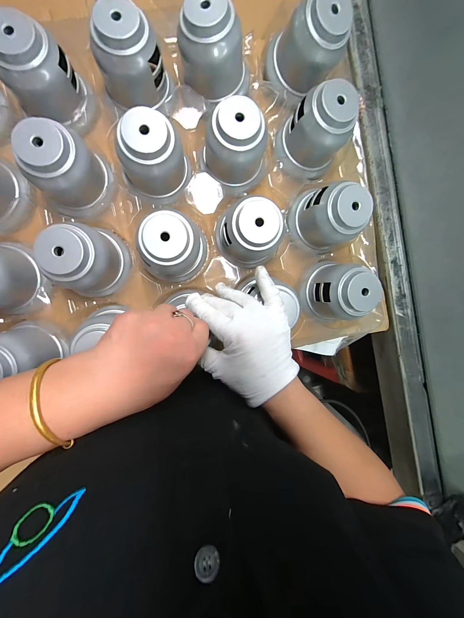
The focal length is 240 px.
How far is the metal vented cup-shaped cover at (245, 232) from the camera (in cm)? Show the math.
Edges: (249, 196), (249, 268)
Physical size ≈ 9.0 cm
Apparent size = 268 − 196 = 72 px
Distance = focal length × physical size ÷ apparent size = 240 × 9.0 ÷ 72 = 30.0 cm
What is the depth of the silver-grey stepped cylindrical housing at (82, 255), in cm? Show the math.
Edges: (35, 260), (131, 260)
Physical size ≈ 11.4 cm
Apparent size = 131 − 35 = 96 px
Distance = focal length × physical size ÷ apparent size = 240 × 11.4 ÷ 96 = 28.5 cm
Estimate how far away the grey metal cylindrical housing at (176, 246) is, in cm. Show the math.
Edges: (171, 210), (171, 282)
Physical size ≈ 8.9 cm
Apparent size = 282 − 210 = 72 px
Distance = focal length × physical size ÷ apparent size = 240 × 8.9 ÷ 72 = 29.7 cm
